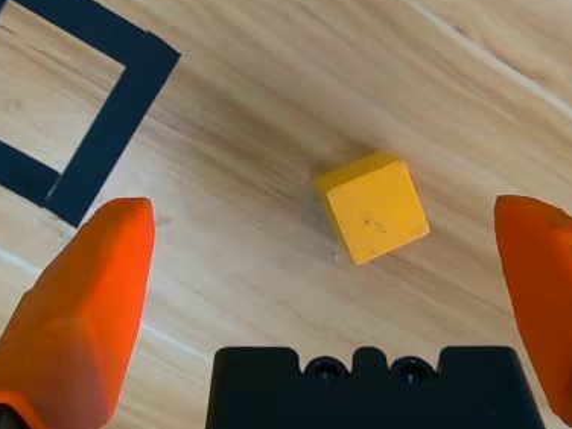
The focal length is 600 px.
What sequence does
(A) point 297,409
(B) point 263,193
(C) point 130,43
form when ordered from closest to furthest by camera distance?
(A) point 297,409, (C) point 130,43, (B) point 263,193

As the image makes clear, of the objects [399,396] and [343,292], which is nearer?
[399,396]

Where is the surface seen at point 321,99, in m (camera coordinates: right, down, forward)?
(0.019, -0.060, 0.307)

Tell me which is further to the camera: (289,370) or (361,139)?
(361,139)

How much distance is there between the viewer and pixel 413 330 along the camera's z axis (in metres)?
0.336

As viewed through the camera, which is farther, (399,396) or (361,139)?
(361,139)

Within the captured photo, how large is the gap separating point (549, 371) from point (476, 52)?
0.231 metres

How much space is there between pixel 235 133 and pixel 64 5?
0.335ft

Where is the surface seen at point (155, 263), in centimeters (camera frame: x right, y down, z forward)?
(-6.7, 2.5, 31.2)

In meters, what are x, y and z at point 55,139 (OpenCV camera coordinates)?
(-0.114, -0.037, 0.295)

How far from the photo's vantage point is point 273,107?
0.999 ft

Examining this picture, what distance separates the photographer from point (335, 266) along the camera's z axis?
324 millimetres

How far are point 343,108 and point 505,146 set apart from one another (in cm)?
9.4

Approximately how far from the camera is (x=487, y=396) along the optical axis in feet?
0.250

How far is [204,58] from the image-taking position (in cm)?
29.6

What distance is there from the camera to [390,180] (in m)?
0.281

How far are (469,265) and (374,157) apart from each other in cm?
8.6

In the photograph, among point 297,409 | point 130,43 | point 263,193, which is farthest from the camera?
point 263,193

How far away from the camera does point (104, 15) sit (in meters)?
0.287

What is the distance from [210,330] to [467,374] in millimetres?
254

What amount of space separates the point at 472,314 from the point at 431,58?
0.476 feet

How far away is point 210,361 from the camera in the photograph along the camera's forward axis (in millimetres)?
325

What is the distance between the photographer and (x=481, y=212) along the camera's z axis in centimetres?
32.9
